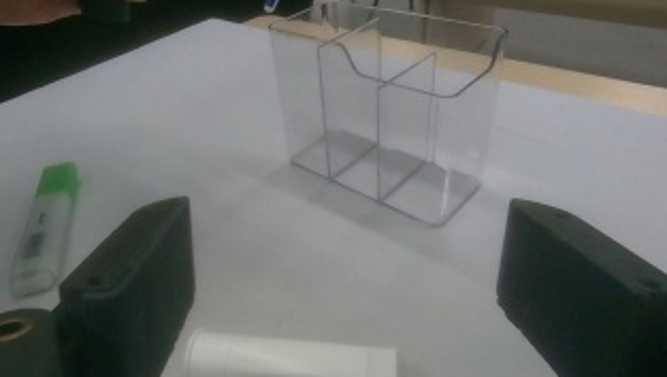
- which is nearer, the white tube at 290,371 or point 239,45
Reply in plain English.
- In the depth comparison of the white tube at 290,371 and point 239,45, the closer one is the white tube at 290,371.
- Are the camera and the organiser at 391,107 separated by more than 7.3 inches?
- Yes
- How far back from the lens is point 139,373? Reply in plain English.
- Looking through the camera, point 139,373 is about 6.9 centimeters away.
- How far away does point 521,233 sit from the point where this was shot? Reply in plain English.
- The estimated depth of point 521,233 from the camera is 9.4 centimeters.
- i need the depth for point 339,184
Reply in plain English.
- Looking through the camera, point 339,184 is about 31.9 centimeters away.
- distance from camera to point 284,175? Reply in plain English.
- The distance from the camera to point 284,175 is 33.1 centimeters.
